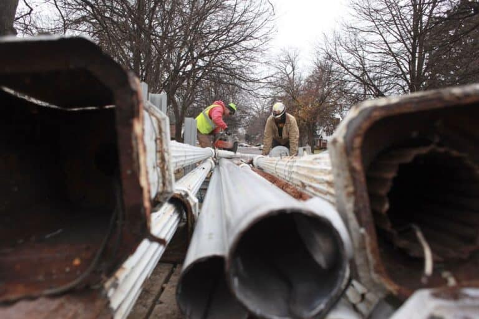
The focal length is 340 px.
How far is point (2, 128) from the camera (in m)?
1.518
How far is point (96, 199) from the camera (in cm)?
175.3
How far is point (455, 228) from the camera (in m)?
1.363
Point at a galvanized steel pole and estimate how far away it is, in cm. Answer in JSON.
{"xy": [302, 172], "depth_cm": 203.4}
